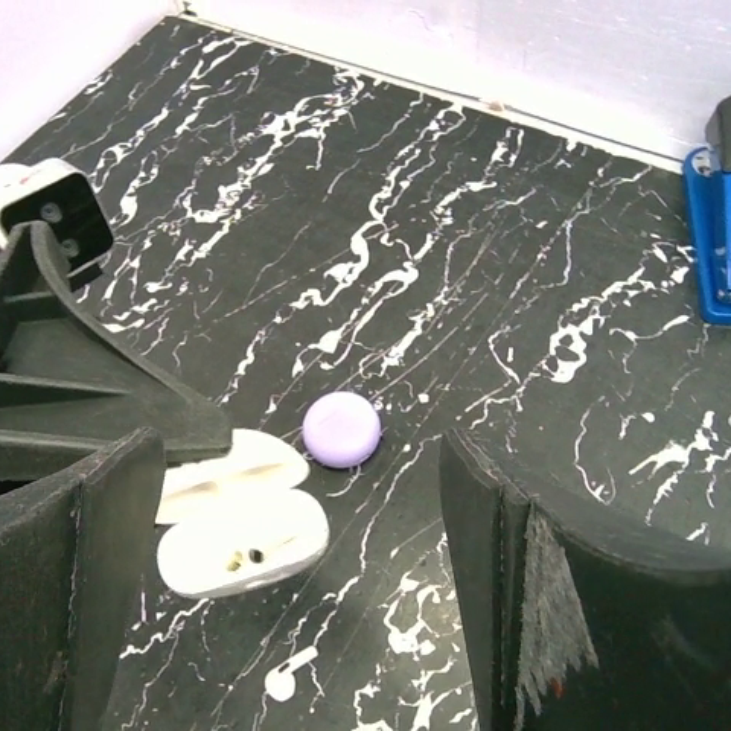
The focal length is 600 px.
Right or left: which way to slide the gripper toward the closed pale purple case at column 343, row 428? right
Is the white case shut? No, the white case is open.
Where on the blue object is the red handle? Its visible upper part is dark, not red.
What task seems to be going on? The gripper seems to be handling earbuds and their charging case.
